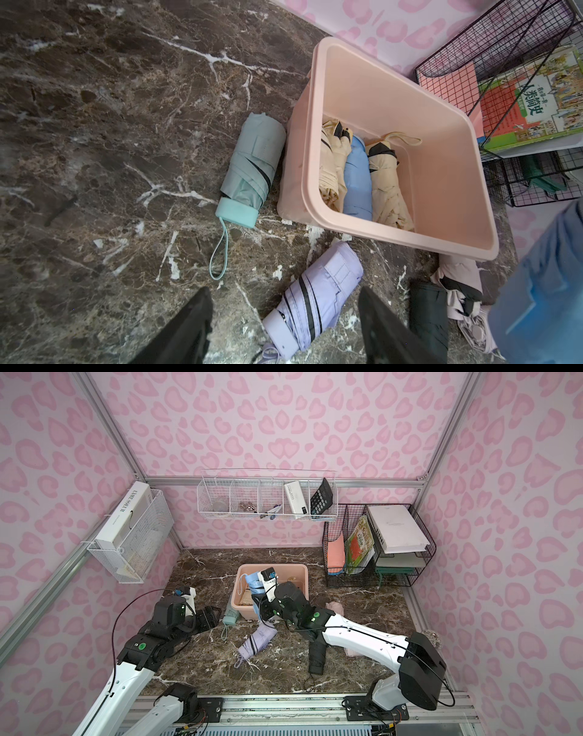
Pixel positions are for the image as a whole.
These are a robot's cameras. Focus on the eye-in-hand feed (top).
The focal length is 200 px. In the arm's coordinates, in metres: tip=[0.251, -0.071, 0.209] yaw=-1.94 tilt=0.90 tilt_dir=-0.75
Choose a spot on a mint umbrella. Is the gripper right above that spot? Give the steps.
Mint umbrella: pixel (251, 164)
Going straight down, the gripper lands at: (220, 272)
Gap right in the picture ~ 0.024 m
Gap up in the picture ~ 0.130 m
Picture right, in the arm's axes = (cos(yaw), sin(yaw)) = (cos(-1.94), sin(-1.94)) = (-0.361, -0.933)
Picture up, in the arm's axes = (-sin(yaw), cos(yaw)) = (0.933, -0.361)
Move = gap right * picture right + gap up * picture up = 0.024 * (-0.361, -0.933) + 0.130 * (0.933, -0.361) = (0.113, -0.069) m
Goal = tip + move = (0.251, -0.071) + (0.113, -0.069) = (0.364, -0.140) m
Length of the move = sqrt(0.113**2 + (-0.069)**2) = 0.132 m
Lined up (within 0.02 m)? 0.132 >= 0.02, so no
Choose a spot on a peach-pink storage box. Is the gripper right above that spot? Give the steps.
Peach-pink storage box: pixel (401, 91)
Going straight down, the gripper lands at: (220, 272)
Gap right in the picture ~ 0.205 m
Gap up in the picture ~ 0.225 m
Picture right, in the arm's axes = (cos(yaw), sin(yaw)) = (cos(-1.94), sin(-1.94)) = (-0.361, -0.933)
Picture up, in the arm's axes = (-sin(yaw), cos(yaw)) = (0.933, -0.361)
Move = gap right * picture right + gap up * picture up = 0.205 * (-0.361, -0.933) + 0.225 * (0.933, -0.361) = (0.136, -0.272) m
Goal = tip + move = (0.251, -0.071) + (0.136, -0.272) = (0.387, -0.343) m
Length of the move = sqrt(0.136**2 + (-0.272)**2) = 0.304 m
Lined up (within 0.02 m)? 0.304 >= 0.02, so no
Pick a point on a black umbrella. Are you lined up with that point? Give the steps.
Black umbrella: pixel (429, 314)
Going straight down, the gripper lands at: (220, 272)
Gap right in the picture ~ 0.339 m
Gap up in the picture ~ -0.068 m
Picture right, in the arm's axes = (cos(yaw), sin(yaw)) = (cos(-1.94), sin(-1.94)) = (-0.361, -0.933)
Picture up, in the arm's axes = (-sin(yaw), cos(yaw)) = (0.933, -0.361)
Move = gap right * picture right + gap up * picture up = 0.339 * (-0.361, -0.933) + (-0.068) * (0.933, -0.361) = (-0.186, -0.292) m
Goal = tip + move = (0.251, -0.071) + (-0.186, -0.292) = (0.065, -0.363) m
Length of the move = sqrt((-0.186)**2 + (-0.292)**2) = 0.346 m
Lined up (within 0.02 m)? 0.346 >= 0.02, so no
